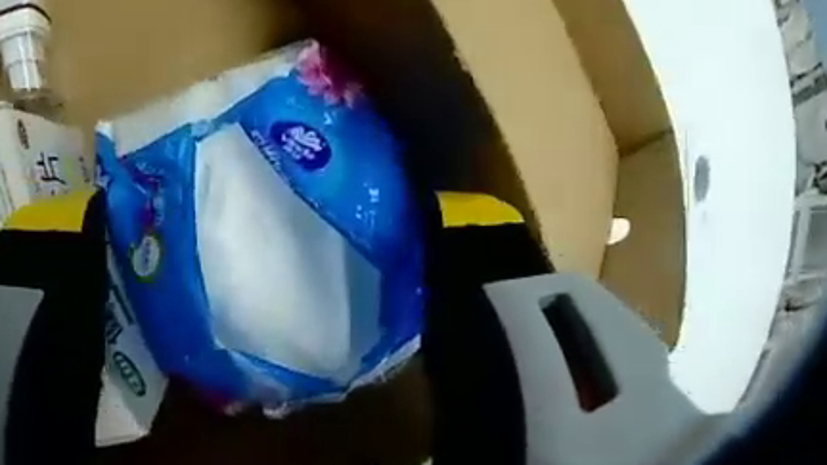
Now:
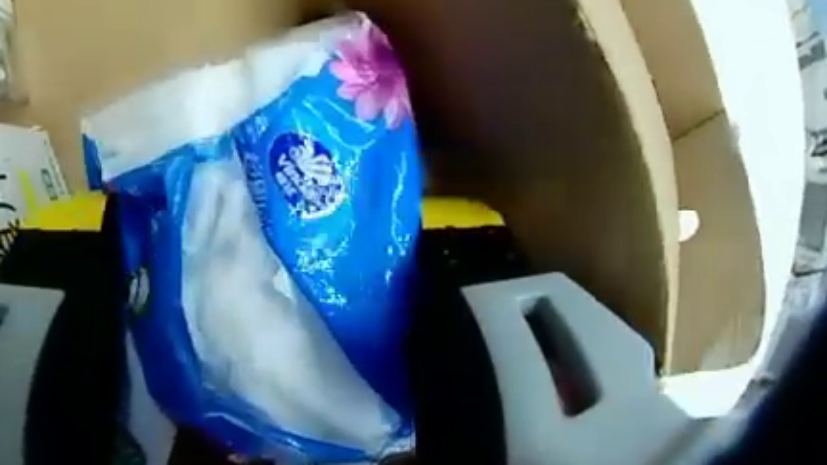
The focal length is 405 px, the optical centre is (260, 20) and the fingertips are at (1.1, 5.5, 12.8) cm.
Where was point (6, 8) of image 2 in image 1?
[47, 29]
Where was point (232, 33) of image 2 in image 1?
[225, 54]
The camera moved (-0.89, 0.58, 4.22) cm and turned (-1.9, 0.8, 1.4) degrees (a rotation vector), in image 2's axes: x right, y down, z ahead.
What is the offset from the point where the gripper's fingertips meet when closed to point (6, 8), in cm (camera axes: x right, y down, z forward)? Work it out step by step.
Match in image 1: (47, 29)
Lens distortion: too large to triangulate
Depth ≈ 13.3 cm
Right of the camera ≈ -9.7 cm
Down from the camera ≈ -0.4 cm
From the fingertips = (right, down, depth) - fingertips = (-9.7, -0.4, 13.3) - (1.1, 5.5, 12.8) = (-10.8, -5.9, 0.5) cm
Would the fingertips close on that exact spot? no
